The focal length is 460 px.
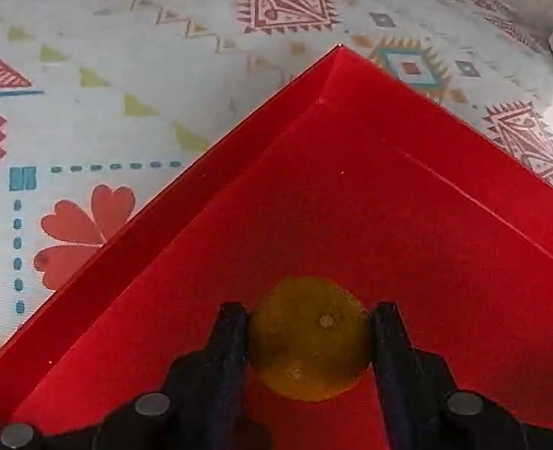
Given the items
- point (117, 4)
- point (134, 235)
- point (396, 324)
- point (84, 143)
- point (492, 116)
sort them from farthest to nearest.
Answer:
point (492, 116) > point (117, 4) > point (84, 143) > point (134, 235) > point (396, 324)

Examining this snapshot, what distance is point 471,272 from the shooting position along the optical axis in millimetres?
186

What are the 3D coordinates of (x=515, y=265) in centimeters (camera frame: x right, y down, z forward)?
(11.1, 2.0, 19.5)

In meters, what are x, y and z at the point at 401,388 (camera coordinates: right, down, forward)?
(0.024, 0.032, 0.084)

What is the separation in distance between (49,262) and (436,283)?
147mm

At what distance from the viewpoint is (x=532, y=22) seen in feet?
1.353

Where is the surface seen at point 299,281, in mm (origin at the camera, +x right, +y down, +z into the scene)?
(6, 14, 116)

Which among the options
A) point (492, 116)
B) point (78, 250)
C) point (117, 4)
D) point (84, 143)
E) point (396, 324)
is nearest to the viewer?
point (396, 324)

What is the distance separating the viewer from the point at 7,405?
10.8 cm

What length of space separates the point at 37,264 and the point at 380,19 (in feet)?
0.901

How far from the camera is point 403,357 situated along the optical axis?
9.2 centimetres

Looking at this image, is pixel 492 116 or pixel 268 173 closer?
pixel 268 173

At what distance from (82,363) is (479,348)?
14.4cm

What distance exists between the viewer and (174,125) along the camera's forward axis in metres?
0.195

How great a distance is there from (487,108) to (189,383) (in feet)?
0.864

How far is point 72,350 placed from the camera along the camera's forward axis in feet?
0.423

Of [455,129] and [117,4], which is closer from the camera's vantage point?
[455,129]

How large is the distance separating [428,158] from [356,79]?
0.051 meters

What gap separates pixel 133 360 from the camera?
0.435 feet

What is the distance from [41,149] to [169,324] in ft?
0.299

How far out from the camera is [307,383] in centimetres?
10.8

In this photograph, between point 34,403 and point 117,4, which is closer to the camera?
point 34,403

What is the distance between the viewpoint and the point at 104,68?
204 millimetres
